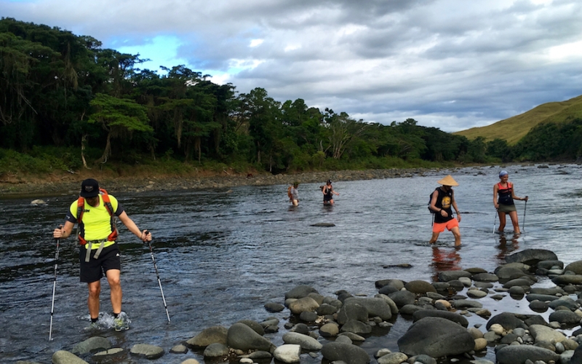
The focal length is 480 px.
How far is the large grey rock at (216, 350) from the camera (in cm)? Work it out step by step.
Edges: (203, 352), (229, 350)
Actual span ≈ 32.4 cm
Apparent span = sqrt((229 - 203)^2 + (352 - 350)^2) = 26 px
Distance = focal length * actual span / apparent span = 480 * 32.4 / 26 = 598.2 cm
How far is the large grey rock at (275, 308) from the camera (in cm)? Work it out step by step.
Edges: (264, 306), (284, 308)
Actual span ≈ 34.1 cm
Apparent span = sqrt((284 - 264)^2 + (308 - 306)^2) = 20 px
Distance = focal length * actual span / apparent span = 480 * 34.1 / 20 = 818.4 cm
